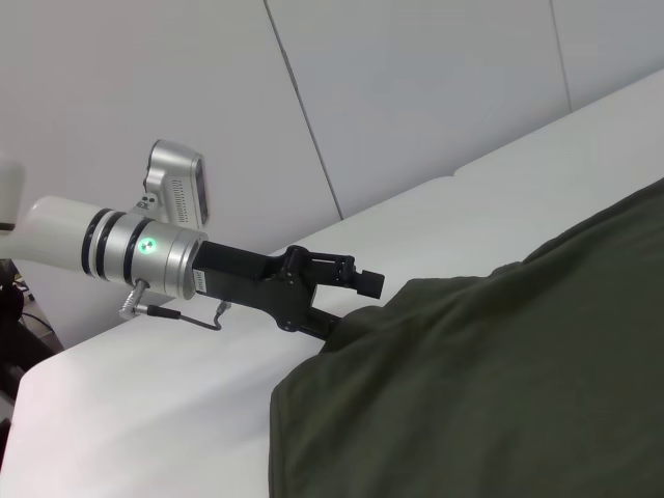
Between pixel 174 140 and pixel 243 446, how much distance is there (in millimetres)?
438

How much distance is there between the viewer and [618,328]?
444 mm

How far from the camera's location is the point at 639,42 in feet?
3.16

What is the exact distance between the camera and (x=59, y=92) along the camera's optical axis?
0.73 metres

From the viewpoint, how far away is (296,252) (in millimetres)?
508

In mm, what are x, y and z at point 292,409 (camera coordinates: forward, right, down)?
(481, -35, 121)

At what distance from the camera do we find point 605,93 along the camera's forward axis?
0.97 m

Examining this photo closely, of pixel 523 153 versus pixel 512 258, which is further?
pixel 523 153

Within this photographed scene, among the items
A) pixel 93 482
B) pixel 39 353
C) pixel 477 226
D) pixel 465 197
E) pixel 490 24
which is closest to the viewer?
pixel 93 482

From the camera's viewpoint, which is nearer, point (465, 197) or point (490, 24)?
point (465, 197)

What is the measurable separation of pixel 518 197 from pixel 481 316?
25.6cm

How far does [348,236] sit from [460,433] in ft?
1.39

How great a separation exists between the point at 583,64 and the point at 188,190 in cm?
67.2

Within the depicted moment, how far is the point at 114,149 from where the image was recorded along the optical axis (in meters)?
0.77

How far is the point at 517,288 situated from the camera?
526 mm

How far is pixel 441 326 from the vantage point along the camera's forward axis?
0.51 m

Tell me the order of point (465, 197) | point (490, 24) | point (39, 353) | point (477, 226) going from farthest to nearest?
1. point (39, 353)
2. point (490, 24)
3. point (465, 197)
4. point (477, 226)

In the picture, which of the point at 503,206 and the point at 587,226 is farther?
the point at 503,206

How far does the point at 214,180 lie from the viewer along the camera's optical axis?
2.676 ft

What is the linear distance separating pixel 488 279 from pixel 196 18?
46.8 centimetres

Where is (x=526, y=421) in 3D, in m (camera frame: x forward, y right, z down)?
(0.392, 0.117, 0.106)

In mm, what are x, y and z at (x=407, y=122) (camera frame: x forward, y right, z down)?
(878, 97, -179)

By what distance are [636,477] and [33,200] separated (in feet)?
2.26
